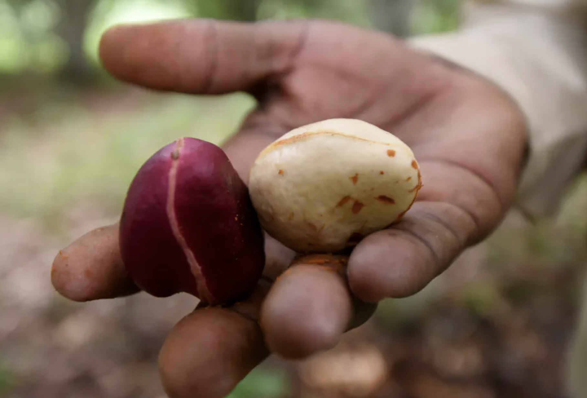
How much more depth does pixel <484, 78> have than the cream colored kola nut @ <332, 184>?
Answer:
9.5 centimetres.
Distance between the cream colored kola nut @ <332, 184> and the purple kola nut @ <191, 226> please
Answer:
3.7 centimetres.
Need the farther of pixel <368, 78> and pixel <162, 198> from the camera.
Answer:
Pixel <368, 78>.
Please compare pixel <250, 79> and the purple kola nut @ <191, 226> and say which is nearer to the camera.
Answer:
The purple kola nut @ <191, 226>.
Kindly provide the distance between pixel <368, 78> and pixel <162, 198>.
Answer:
12.2 centimetres.
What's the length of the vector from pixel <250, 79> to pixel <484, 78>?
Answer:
8.6 centimetres.
